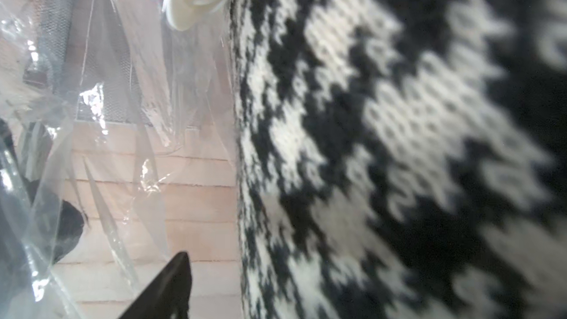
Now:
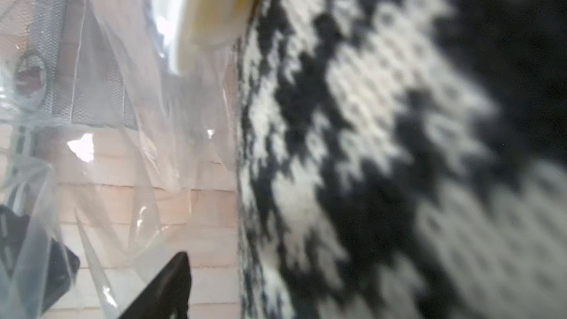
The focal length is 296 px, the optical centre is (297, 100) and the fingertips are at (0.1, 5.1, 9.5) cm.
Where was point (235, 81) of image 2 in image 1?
[233, 62]
